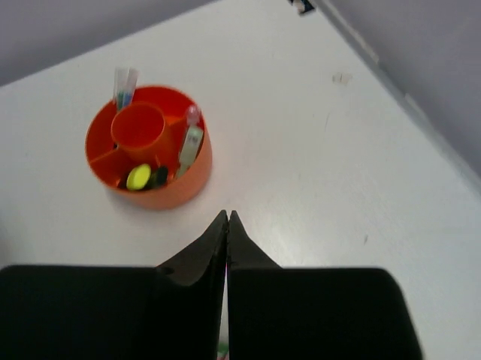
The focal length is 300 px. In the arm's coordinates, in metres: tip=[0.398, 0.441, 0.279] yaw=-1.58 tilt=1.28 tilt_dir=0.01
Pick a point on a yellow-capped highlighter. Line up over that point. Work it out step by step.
Yellow-capped highlighter: pixel (138, 178)
Going straight down, the gripper lands at: (243, 272)
Error right in the picture: about -0.111 m
Error up in the picture: about 0.085 m
Picture right, in the arm's axes = (cos(yaw), sin(yaw)) = (cos(-1.58), sin(-1.58)) = (-0.009, -1.000)
Picture up, in the arm's axes = (-sin(yaw), cos(yaw)) = (1.000, -0.009)
Move = error right * picture right + error up * picture up = -0.111 * (-0.009, -1.000) + 0.085 * (1.000, -0.009) = (0.086, 0.110) m
Target = tip + move = (0.398, 0.441) + (0.086, 0.110) = (0.484, 0.551) m
Distance to move = sqrt(0.086^2 + 0.110^2) = 0.140 m
Lined up before the move (within 0.02 m)? 0.140 >= 0.02, so no
